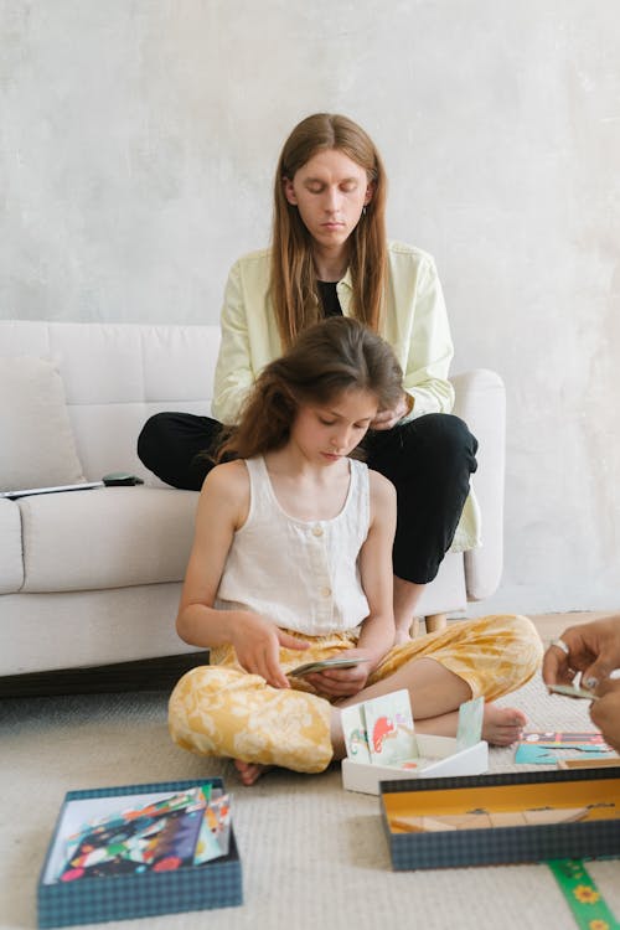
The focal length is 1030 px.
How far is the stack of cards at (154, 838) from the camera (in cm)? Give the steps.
Edge pixels: (65, 852), (230, 820)
True span ≈ 18.5 cm
Span in the image = √((230 − 65)² + (852 − 820)²) = 168 px
Depth = focal length × true span ÷ span in the image = 1030 × 18.5 ÷ 168 = 113.4 cm
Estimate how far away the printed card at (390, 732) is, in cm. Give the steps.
Edge pixels: (385, 694), (396, 765)
True span ≈ 10.5 cm
Span in the image = √((396 − 385)² + (765 − 694)²) = 72 px
Depth = focal length × true span ÷ span in the image = 1030 × 10.5 ÷ 72 = 150.2 cm
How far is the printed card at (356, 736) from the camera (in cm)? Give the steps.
Edge pixels: (351, 706), (359, 762)
True span ≈ 8.1 cm
Span in the image = √((359 − 351)² + (762 − 706)²) = 57 px
Depth = focal length × true span ÷ span in the image = 1030 × 8.1 ÷ 57 = 146.4 cm
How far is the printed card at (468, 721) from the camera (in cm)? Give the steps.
Edge pixels: (472, 699), (467, 749)
True span ≈ 7.2 cm
Span in the image = √((472 − 467)² + (749 − 699)²) = 50 px
Depth = focal length × true span ÷ span in the image = 1030 × 7.2 ÷ 50 = 148.3 cm
